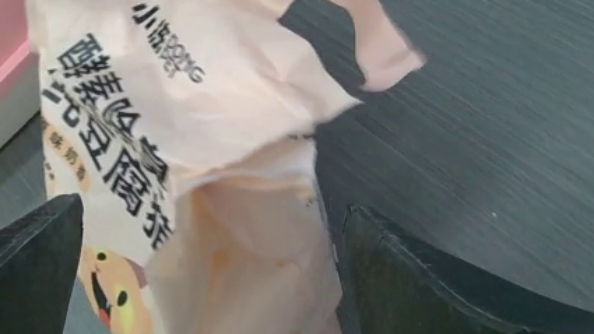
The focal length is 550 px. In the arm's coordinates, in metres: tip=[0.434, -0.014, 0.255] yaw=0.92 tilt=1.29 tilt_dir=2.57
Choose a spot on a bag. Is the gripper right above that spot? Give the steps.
Bag: at (183, 102)
Where the gripper would land: (280, 276)
Gap right in the picture: about -0.028 m
Gap up in the picture: about 0.064 m
Picture right, in the arm's axes = (cos(yaw), sin(yaw)) = (cos(0.92), sin(0.92)) = (0.606, 0.796)
Picture up, in the arm's axes = (-sin(yaw), cos(yaw)) = (-0.796, 0.606)
Move = gap right * picture right + gap up * picture up = -0.028 * (0.606, 0.796) + 0.064 * (-0.796, 0.606) = (-0.068, 0.016) m
New position = tip + move = (0.434, -0.014) + (-0.068, 0.016) = (0.366, 0.002) m
Length of the move = sqrt((-0.068)^2 + 0.016^2) = 0.070 m
Lined up (within 0.02 m)? 0.070 >= 0.02, so no
